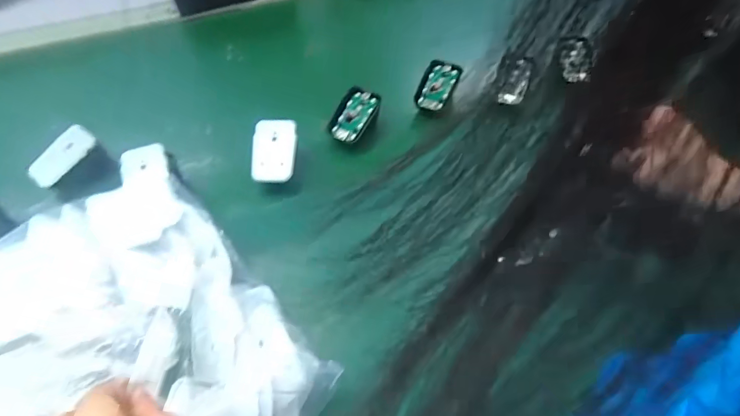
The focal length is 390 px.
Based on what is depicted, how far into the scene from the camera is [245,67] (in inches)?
22.75

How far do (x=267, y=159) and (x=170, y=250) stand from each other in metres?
0.137

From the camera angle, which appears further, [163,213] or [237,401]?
[163,213]

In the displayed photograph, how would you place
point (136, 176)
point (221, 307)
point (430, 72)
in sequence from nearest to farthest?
point (221, 307)
point (136, 176)
point (430, 72)

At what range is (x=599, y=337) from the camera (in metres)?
0.334

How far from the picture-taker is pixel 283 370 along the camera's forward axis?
28.5cm

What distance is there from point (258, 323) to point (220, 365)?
4.0 cm

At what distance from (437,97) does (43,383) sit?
0.447 meters

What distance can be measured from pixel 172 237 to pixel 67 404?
12.9cm

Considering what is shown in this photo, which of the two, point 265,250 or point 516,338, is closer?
point 516,338

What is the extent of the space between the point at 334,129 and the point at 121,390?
1.045 feet

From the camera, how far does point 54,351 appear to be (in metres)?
0.272

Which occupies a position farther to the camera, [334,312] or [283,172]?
[283,172]

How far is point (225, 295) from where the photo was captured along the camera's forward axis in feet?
1.022

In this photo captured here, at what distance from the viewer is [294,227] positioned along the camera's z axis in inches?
16.06

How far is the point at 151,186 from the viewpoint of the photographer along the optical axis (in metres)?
0.366

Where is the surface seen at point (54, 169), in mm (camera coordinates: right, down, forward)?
(-321, -39, 401)

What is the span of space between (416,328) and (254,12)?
21.15 inches

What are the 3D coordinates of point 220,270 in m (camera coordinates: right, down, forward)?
(-0.121, 0.050, 0.317)

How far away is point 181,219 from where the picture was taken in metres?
0.339

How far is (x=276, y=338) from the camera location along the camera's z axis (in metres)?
0.295

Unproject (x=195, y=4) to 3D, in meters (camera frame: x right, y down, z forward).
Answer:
(-0.272, -0.319, 0.616)

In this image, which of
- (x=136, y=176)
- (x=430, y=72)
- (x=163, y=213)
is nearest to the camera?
(x=163, y=213)
